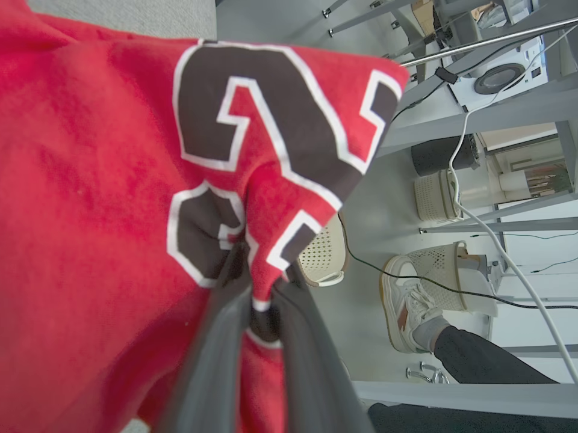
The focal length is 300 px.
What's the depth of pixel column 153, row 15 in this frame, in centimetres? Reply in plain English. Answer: Around 19.7 centimetres.
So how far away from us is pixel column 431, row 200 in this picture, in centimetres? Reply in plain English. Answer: 171.2 centimetres from the camera.
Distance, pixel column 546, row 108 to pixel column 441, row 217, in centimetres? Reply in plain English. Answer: About 126.9 centimetres apart.
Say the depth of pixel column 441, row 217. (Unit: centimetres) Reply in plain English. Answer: 178.6 centimetres, roughly.
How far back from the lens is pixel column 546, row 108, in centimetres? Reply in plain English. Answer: Somewhere near 59.2 centimetres.
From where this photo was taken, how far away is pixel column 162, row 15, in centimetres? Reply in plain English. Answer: It's about 20.4 centimetres away.
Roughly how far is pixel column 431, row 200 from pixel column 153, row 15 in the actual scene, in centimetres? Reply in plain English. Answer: ~174.3 centimetres
